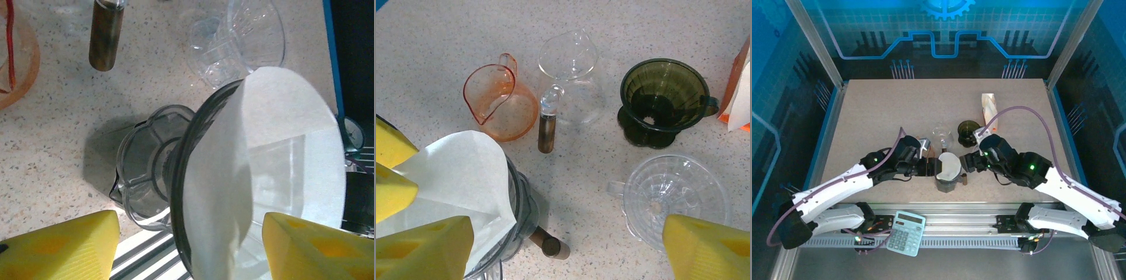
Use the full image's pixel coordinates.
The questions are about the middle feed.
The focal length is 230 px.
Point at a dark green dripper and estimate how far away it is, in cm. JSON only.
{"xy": [662, 96], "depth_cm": 32.9}
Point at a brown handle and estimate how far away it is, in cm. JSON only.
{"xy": [546, 134], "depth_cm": 29.6}
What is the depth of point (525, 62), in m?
0.427
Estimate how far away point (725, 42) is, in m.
0.396
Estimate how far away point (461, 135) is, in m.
0.169
